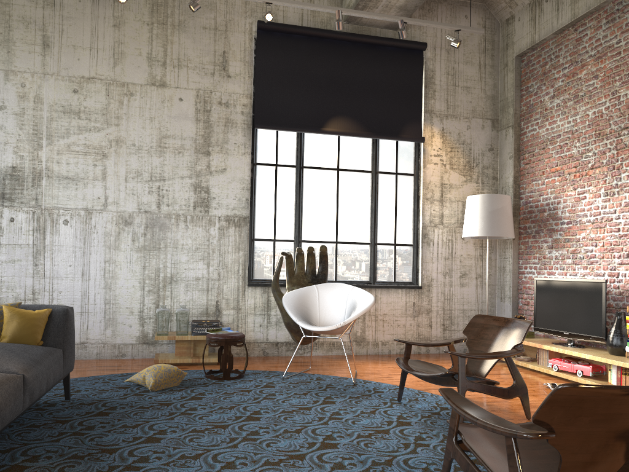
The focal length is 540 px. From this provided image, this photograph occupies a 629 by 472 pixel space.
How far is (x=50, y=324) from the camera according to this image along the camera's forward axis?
4.38m

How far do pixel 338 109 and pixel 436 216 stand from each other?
209 centimetres

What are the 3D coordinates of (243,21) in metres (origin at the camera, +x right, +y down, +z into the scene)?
(-0.96, -3.12, 7.34)

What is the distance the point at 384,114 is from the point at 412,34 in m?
1.29

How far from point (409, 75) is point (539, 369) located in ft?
14.4

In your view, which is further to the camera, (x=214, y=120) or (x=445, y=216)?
(x=445, y=216)

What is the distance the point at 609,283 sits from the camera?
6.22 m

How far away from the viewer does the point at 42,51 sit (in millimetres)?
6715

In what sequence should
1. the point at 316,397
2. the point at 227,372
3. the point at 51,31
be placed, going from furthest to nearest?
the point at 51,31 → the point at 227,372 → the point at 316,397

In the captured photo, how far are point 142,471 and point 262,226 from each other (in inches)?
182

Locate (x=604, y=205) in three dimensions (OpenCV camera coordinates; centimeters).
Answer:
(337, -56, 633)

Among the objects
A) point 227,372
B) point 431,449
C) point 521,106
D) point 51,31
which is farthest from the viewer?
point 521,106

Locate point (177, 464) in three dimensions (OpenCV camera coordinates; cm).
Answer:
(-82, 126, 324)

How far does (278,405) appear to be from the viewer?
4.70m

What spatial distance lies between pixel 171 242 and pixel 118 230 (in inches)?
26.4

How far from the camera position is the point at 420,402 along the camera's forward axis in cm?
493

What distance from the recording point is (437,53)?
804 centimetres

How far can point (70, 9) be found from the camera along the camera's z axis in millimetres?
6806

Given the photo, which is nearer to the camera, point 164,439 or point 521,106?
point 164,439

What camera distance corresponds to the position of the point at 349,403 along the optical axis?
4.83 meters

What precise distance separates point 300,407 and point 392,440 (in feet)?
3.50

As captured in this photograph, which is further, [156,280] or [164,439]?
[156,280]

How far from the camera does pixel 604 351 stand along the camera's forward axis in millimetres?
6010
